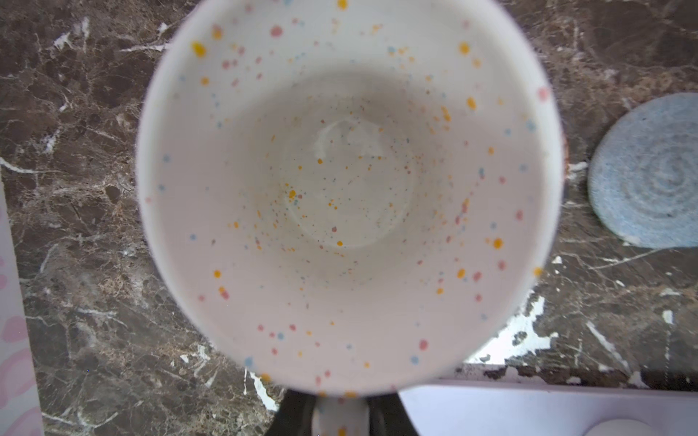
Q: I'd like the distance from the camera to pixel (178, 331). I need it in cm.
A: The depth is 25.6cm.
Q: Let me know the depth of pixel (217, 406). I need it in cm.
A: It's about 26.3cm away.
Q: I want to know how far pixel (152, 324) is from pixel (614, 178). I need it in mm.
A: 433mm
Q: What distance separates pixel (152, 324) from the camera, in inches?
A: The camera is 10.2in from pixel (152, 324).
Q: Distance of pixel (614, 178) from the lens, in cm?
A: The camera is 18.3cm from pixel (614, 178).
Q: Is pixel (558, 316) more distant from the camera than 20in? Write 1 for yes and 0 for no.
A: 0
